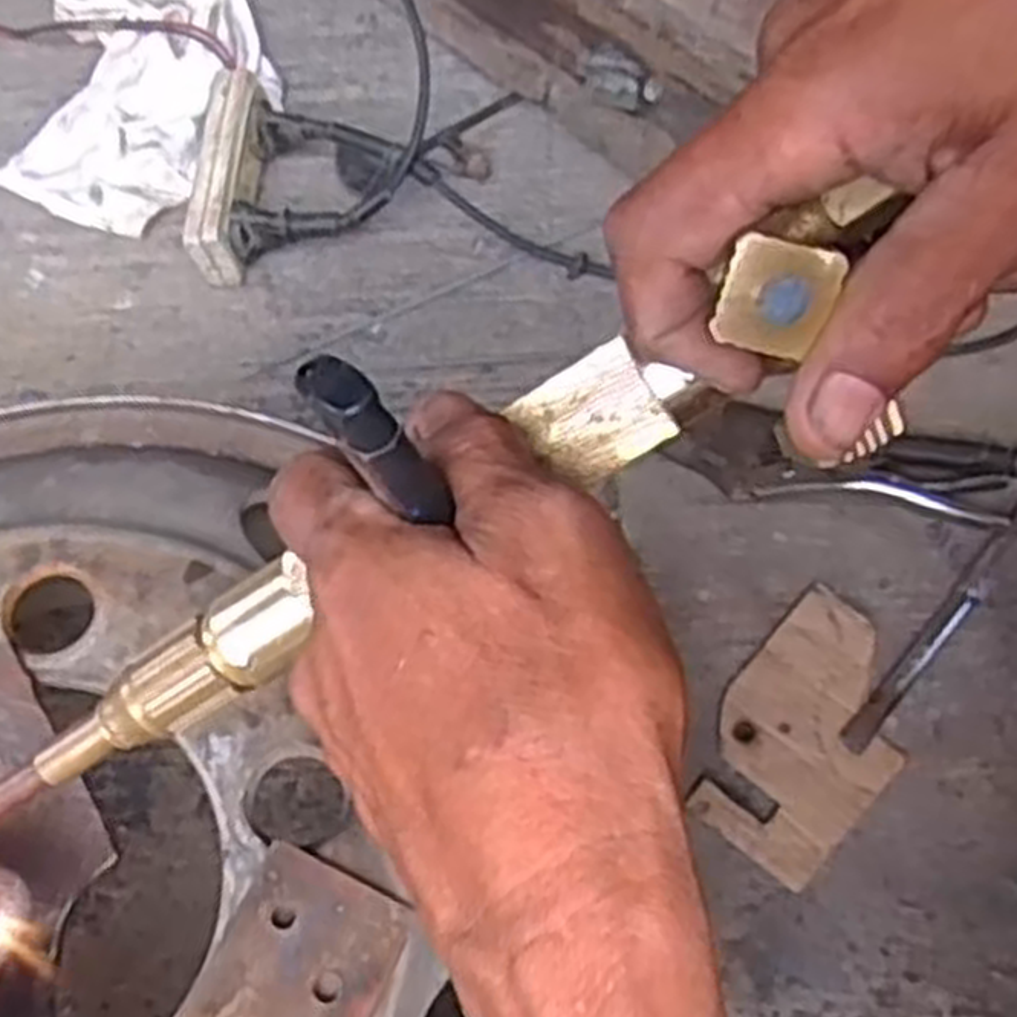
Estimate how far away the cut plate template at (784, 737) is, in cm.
64.1
